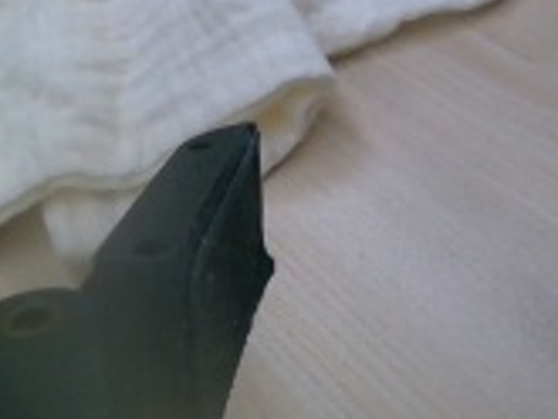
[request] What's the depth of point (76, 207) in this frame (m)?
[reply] It's about 0.185 m away.
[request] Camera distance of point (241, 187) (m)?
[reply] Depth: 0.090 m.
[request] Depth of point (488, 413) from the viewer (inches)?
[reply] Depth: 5.2 in.
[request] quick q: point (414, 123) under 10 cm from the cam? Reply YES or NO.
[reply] NO
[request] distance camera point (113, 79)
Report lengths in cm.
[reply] I'd say 19.2 cm.
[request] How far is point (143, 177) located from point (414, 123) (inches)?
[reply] I'd say 2.6 in.
